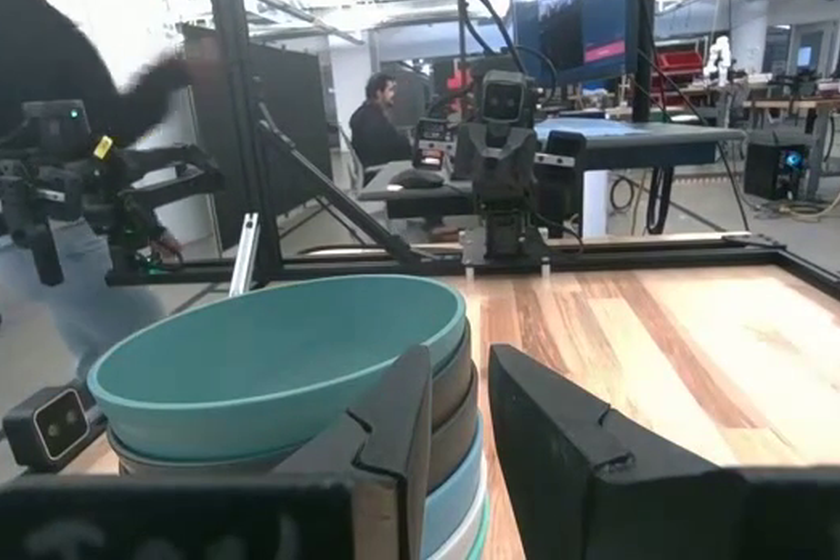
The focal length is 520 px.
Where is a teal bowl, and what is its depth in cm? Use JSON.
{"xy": [222, 385], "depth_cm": 25.9}
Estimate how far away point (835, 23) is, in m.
4.51
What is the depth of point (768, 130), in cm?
456.5
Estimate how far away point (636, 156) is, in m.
1.04
